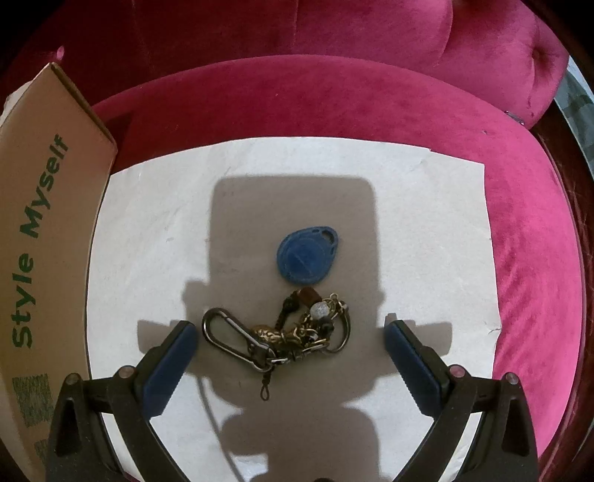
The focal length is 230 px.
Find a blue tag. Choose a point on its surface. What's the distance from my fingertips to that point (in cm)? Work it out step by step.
Where the fingertips would meet: at (294, 319), depth: about 12.9 cm
Blue tag: at (306, 255), depth: about 10.9 cm
Ahead = object depth - fingertip depth = 10.9 - 12.9 = -2.0 cm
Right of the fingertips: about 0.6 cm
Down from the fingertips: about -3.7 cm
Total distance = sqrt(ahead^2 + right^2 + down^2) = sqrt((-2.0)^2 + 0.6^2 + (-3.7)^2) = 4.2 cm
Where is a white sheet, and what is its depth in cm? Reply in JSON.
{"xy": [192, 226], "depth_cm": 11.8}
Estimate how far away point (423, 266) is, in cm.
11.1
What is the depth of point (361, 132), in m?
0.13
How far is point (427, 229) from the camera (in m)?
0.12
